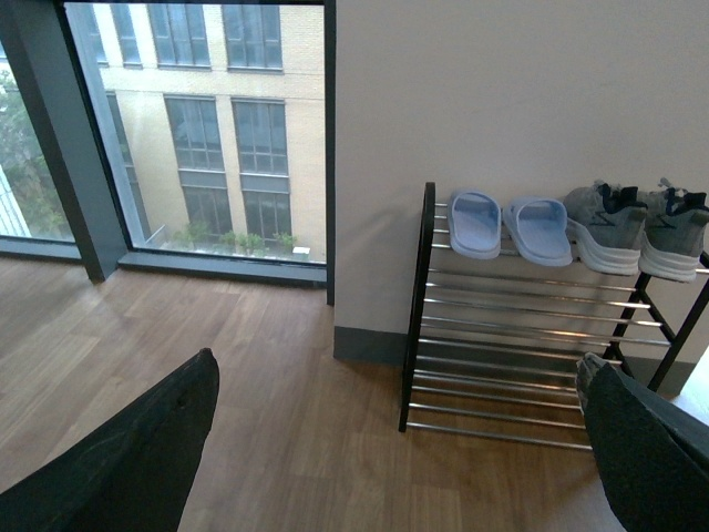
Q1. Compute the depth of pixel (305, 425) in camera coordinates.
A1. That's 100.9 centimeters.

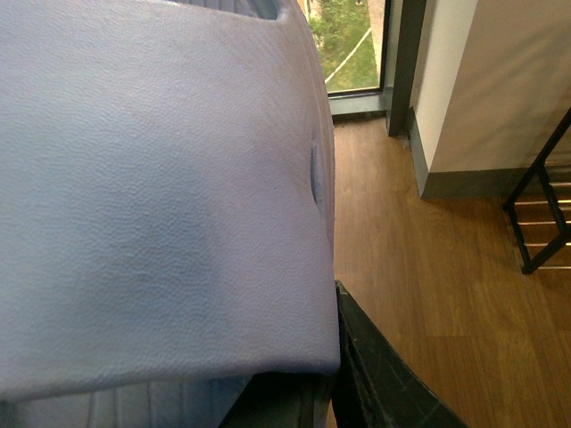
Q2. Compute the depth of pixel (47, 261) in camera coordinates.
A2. That's 5.6 centimeters.

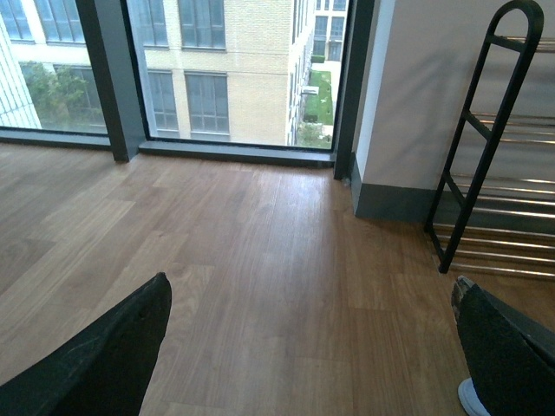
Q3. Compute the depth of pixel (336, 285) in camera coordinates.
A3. That's 81.1 centimeters.

